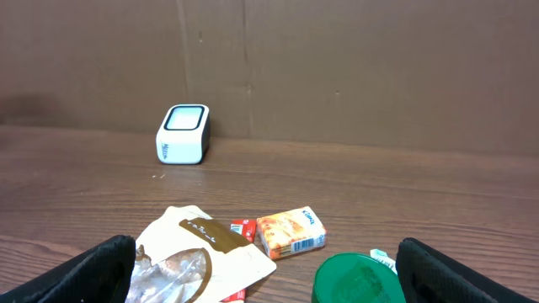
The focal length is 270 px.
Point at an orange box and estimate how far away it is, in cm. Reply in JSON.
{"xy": [290, 233], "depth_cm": 32.5}
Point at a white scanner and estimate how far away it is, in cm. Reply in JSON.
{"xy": [182, 134], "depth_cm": 52.4}
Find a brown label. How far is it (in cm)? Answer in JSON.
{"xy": [210, 234], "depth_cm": 31.9}
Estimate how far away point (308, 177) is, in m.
0.490
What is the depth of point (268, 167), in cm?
52.5
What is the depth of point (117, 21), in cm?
60.6
